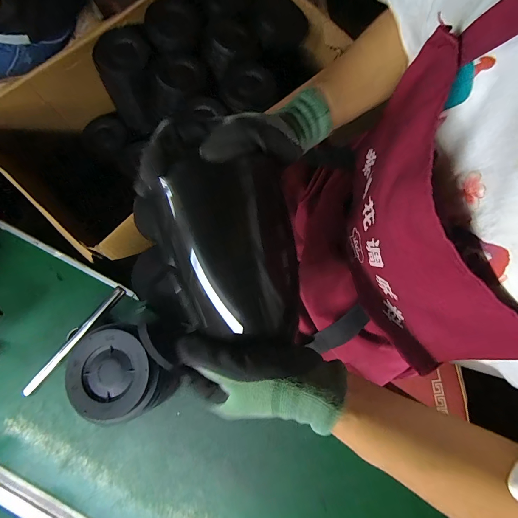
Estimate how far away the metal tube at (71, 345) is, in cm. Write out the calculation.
Opposite edges: (122, 287), (23, 394)
Real size ≈ 22.7 cm
Size in pixels = √((122 - 23)² + (394 - 287)²) = 146 px
Focal length ≈ 310 px
Depth = focal length × real size / size in pixels = 310 × 22.7 / 146 = 48.2 cm
